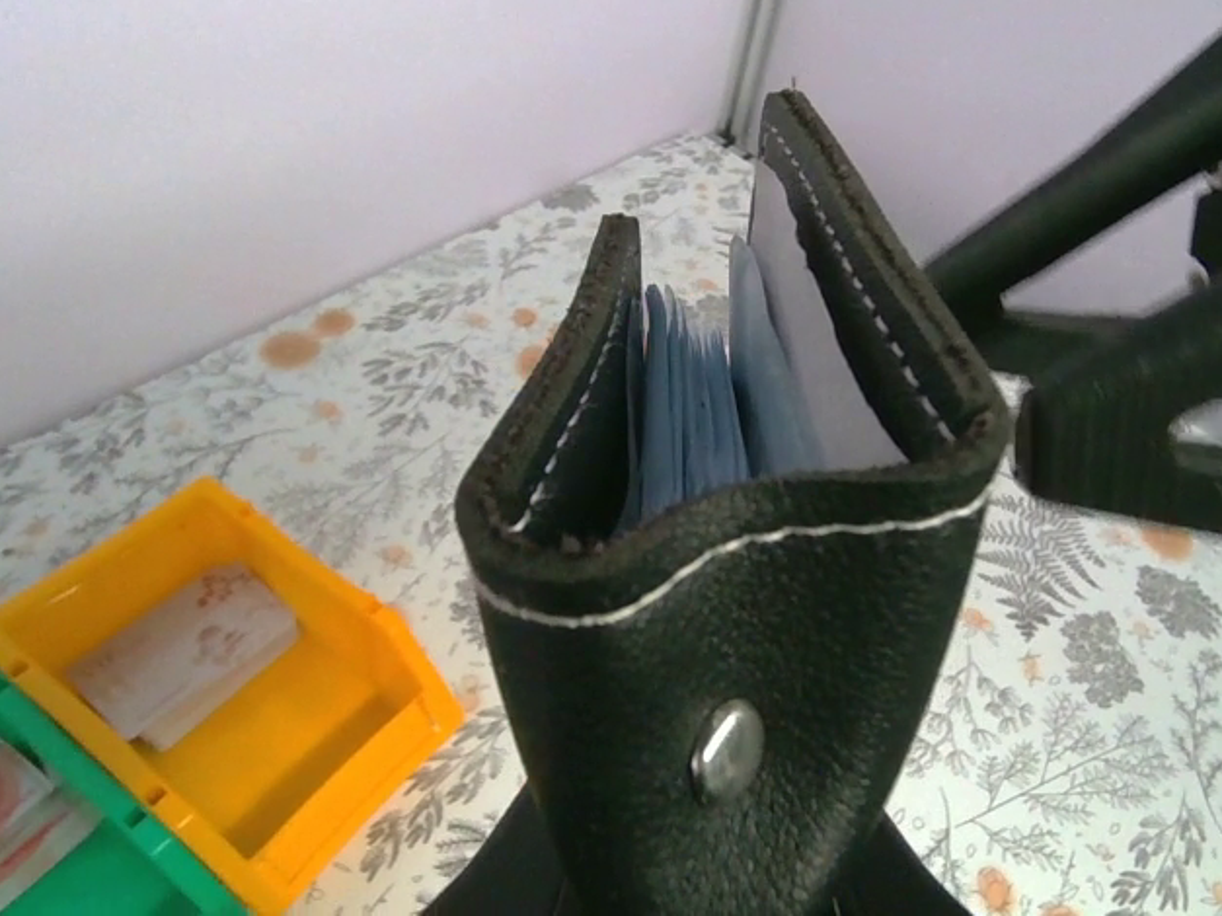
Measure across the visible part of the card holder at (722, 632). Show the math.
Actual size ~ 3.1 cm
Edge pixels: (459, 493), (978, 524)
Size in the image = sqrt((978 - 459)**2 + (524 - 493)**2) = 520 px
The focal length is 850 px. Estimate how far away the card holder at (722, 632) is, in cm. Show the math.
Distance = focal length * actual size / size in the image = 850 * 3.1 / 520 = 5.1 cm
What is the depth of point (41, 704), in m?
0.349
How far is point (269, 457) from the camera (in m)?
0.544
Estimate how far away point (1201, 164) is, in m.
0.123
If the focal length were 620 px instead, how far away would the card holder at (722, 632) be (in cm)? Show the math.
Distance = focal length * actual size / size in the image = 620 * 3.1 / 520 = 3.7 cm
